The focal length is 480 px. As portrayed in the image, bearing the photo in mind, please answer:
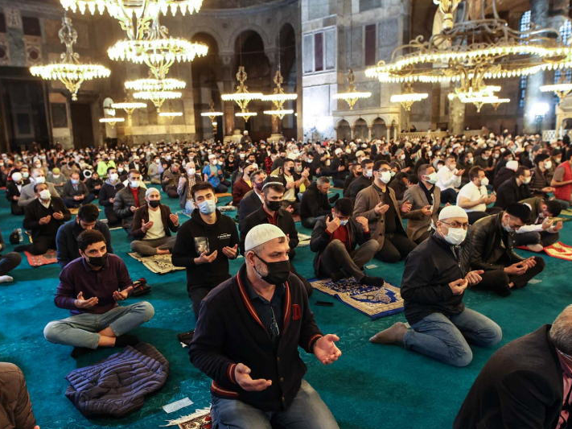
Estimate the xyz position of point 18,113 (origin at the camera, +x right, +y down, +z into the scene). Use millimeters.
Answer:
(-13731, -5217, 23622)

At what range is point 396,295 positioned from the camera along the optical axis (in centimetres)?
516

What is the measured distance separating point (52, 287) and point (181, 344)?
8.18ft

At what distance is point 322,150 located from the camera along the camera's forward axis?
17085 mm

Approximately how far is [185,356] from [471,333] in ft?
7.64

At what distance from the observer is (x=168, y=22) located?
1079 inches

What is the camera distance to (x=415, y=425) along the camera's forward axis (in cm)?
300

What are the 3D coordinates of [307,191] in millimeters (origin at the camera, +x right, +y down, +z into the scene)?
(333, -353, 7584)

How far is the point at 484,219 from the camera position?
4853 mm

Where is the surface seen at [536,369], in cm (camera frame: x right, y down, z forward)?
(106, 66, 210)

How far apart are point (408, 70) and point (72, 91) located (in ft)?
30.4

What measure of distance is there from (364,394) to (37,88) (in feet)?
85.1

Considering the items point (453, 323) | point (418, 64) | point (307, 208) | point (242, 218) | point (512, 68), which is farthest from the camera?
point (418, 64)

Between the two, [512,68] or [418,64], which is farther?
[418,64]

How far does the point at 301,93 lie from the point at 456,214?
2234 centimetres

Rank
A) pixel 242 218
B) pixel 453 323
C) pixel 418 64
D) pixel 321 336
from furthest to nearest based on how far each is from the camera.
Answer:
pixel 418 64 → pixel 242 218 → pixel 453 323 → pixel 321 336

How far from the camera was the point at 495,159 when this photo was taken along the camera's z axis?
12927 mm

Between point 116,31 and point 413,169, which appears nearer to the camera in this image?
point 413,169

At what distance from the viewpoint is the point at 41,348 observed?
4004mm

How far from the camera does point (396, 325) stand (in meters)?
4.01

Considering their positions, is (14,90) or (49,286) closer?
(49,286)

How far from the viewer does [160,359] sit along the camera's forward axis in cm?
363

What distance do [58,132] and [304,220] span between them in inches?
821
